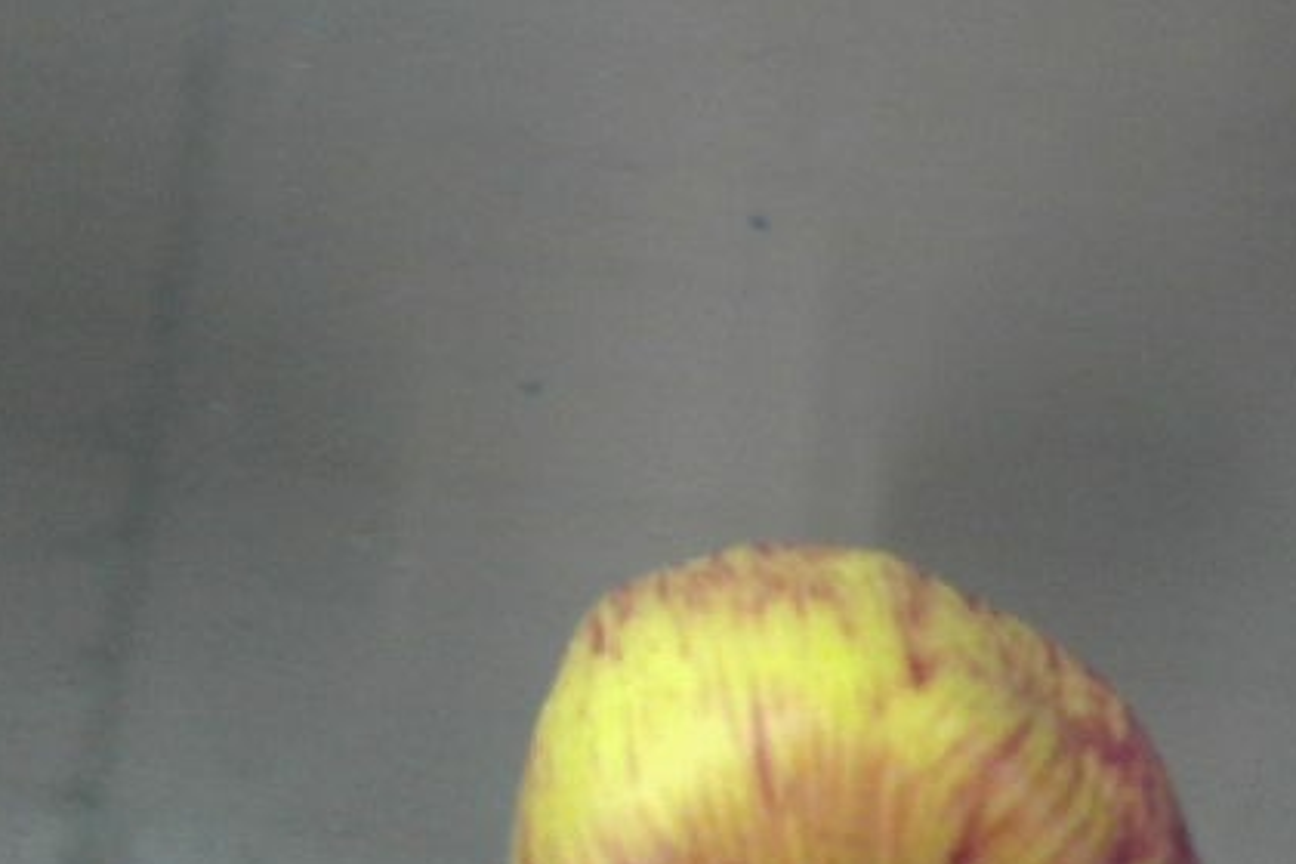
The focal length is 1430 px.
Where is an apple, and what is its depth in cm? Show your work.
Pixel: (850, 850)
Endpoints: (516, 825), (1183, 825)
Size in the image = 1183 - 516 = 667 px
Actual size ≈ 5.7 cm
Depth = focal length × actual size / size in the image = 1430 × 5.7 / 667 = 12.2 cm
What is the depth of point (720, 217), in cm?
24.4
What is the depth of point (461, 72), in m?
0.243
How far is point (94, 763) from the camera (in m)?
0.235
